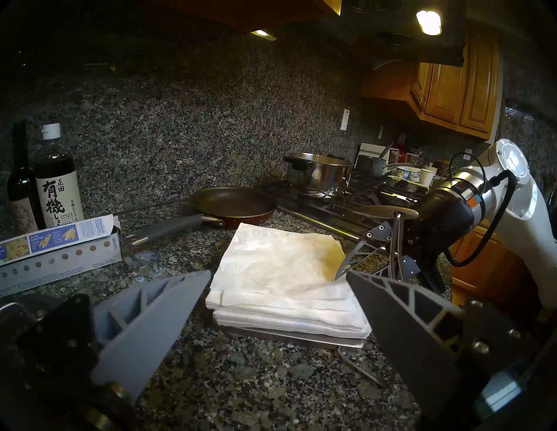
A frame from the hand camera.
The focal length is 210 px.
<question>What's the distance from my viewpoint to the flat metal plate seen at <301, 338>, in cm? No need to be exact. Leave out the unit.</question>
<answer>22</answer>
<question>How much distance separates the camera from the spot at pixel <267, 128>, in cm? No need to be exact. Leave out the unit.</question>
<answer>71</answer>
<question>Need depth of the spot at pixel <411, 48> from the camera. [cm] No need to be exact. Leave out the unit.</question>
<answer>80</answer>
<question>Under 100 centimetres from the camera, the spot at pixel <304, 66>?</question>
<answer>Yes</answer>
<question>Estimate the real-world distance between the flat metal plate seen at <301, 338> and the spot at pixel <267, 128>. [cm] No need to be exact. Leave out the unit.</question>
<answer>66</answer>
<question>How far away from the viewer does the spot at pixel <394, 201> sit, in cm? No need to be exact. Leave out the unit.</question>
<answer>74</answer>
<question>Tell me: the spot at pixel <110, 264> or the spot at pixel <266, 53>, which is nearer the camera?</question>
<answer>spot at pixel <110, 264></answer>
